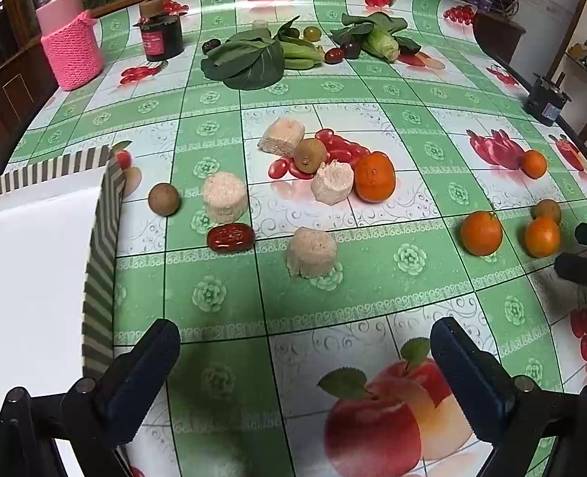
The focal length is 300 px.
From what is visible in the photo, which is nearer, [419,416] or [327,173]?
[419,416]

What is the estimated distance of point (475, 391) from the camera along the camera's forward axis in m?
0.07

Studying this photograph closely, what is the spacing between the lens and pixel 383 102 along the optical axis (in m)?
0.27

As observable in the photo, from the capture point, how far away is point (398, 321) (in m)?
0.16

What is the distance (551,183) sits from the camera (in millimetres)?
233

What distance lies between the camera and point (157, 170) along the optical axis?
0.21 m

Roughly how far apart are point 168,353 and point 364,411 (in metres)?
0.10

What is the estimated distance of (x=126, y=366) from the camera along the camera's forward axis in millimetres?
76

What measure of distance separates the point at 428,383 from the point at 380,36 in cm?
38.5

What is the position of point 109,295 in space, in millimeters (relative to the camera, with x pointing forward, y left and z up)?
(151, 110, -34)

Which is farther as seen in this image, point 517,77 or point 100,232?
point 517,77

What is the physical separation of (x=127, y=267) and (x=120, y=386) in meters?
0.12

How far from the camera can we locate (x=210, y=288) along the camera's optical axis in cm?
16.7

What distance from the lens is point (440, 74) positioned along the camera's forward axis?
33.1cm

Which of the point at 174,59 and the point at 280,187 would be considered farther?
the point at 174,59

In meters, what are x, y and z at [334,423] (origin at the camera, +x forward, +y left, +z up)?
(0.128, -0.020, -0.093)

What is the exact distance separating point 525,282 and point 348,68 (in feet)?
0.96

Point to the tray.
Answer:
(24,265)
